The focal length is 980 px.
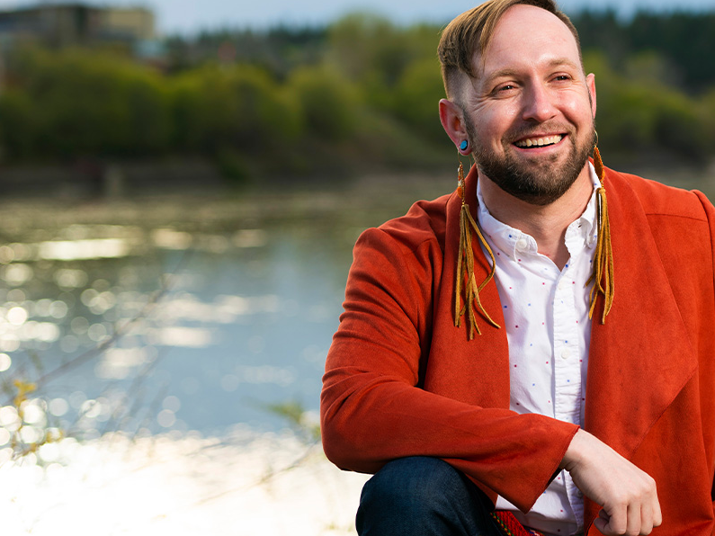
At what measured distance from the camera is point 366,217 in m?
21.2

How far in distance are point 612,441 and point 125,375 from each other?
671 centimetres

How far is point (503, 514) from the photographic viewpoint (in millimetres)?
1415

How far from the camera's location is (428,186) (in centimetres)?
3180

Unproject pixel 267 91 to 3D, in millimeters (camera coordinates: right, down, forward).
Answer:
(-3423, -6737, 37585)

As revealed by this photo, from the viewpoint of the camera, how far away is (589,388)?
1399 mm

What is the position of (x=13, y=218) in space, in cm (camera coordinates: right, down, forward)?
(-729, -104, 2105)

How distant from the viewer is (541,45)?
1.48 meters

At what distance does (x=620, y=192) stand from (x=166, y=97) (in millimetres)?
36508

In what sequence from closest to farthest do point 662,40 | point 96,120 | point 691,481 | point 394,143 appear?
point 691,481
point 96,120
point 394,143
point 662,40

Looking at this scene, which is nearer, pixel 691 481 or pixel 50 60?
pixel 691 481

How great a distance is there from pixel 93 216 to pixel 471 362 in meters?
21.5

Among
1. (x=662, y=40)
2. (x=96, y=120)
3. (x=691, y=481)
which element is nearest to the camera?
(x=691, y=481)

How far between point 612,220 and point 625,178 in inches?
4.1

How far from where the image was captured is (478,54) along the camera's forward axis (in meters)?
1.52

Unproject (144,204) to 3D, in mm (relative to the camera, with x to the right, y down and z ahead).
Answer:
(-5382, -1603, 25019)

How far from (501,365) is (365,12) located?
5774cm

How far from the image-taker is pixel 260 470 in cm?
501

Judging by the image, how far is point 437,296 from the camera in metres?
1.50

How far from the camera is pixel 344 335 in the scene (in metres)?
1.49

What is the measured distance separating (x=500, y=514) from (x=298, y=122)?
3635 cm

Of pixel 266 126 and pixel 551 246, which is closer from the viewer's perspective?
pixel 551 246

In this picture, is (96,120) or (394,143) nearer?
(96,120)
